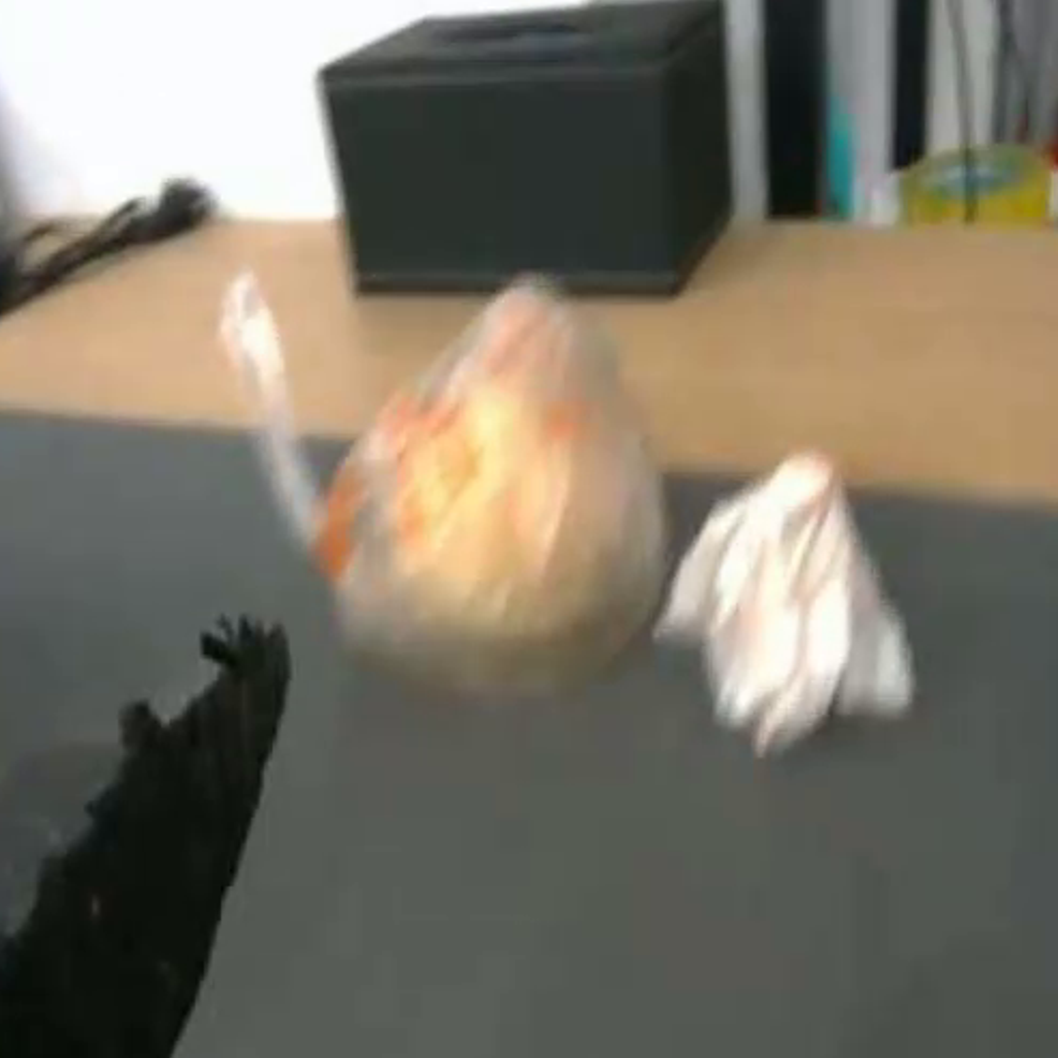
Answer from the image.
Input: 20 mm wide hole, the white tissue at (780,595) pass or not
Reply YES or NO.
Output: NO
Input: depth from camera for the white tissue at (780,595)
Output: 288 mm
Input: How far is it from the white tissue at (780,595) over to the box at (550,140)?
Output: 319 mm
